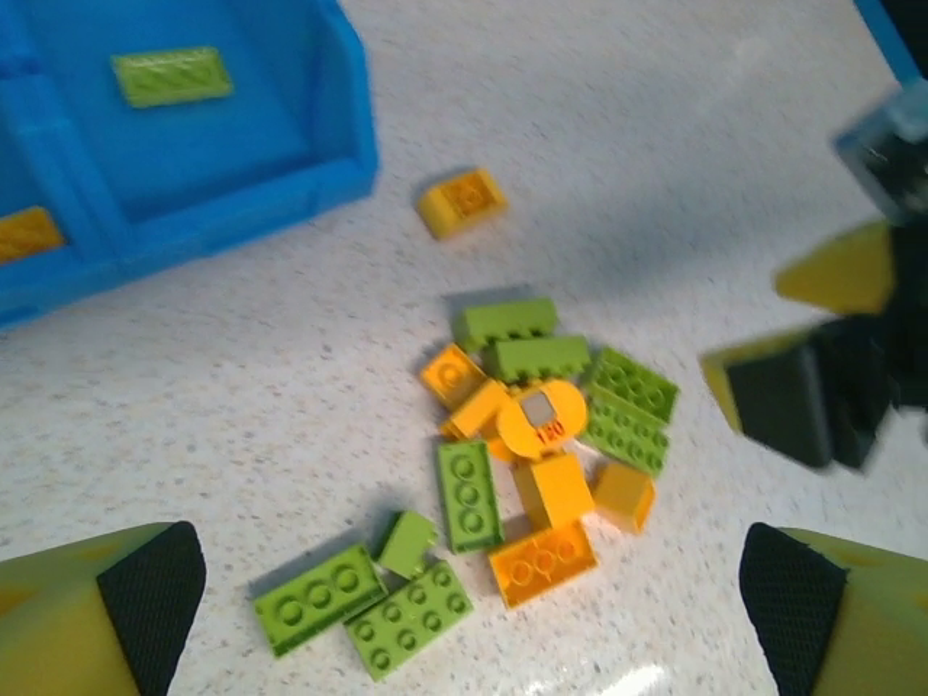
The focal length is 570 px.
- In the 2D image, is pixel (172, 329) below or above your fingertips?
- Above.
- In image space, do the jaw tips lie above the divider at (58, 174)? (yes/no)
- No.
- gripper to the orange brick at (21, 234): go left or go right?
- Left.
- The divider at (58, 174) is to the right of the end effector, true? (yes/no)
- No.
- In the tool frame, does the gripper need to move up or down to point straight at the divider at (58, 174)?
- Up.
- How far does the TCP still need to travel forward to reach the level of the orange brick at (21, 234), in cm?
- 21.9 centimeters.
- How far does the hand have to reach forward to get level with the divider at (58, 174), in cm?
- 18.0 centimeters.
